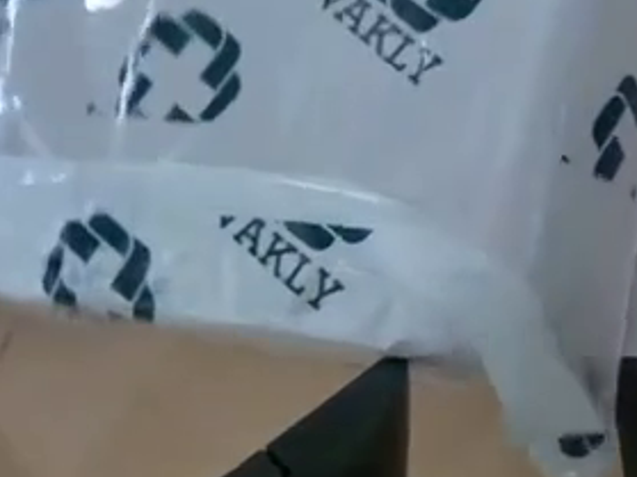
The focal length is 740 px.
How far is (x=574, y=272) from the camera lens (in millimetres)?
97

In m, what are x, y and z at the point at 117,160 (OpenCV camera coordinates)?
(-0.029, -0.011, 0.116)

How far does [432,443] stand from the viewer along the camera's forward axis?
142 mm

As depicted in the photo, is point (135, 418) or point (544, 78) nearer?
point (544, 78)

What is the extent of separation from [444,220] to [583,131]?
24mm

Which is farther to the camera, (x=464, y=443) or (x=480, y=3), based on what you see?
(x=464, y=443)

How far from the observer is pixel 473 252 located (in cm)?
9.1

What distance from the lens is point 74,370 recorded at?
0.177 m

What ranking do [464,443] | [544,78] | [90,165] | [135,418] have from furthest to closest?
[135,418] > [464,443] > [90,165] > [544,78]

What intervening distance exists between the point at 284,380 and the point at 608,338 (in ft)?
0.244

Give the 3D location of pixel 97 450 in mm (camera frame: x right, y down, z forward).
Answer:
(-48, 48, 171)

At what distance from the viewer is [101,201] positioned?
11.4 cm

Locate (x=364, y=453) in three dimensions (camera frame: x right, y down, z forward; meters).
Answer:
(0.005, 0.022, 0.074)

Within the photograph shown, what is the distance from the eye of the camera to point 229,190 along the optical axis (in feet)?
0.344

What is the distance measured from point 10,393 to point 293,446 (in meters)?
0.128

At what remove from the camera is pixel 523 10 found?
9.9cm

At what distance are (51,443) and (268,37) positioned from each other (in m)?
0.112

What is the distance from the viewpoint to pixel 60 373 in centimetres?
17.8

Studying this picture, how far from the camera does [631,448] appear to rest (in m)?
0.089

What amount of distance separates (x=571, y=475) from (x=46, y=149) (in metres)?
0.096

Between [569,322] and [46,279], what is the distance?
78mm

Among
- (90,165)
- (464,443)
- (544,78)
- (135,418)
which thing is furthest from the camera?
(135,418)

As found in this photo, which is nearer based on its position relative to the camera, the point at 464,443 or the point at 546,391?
the point at 546,391
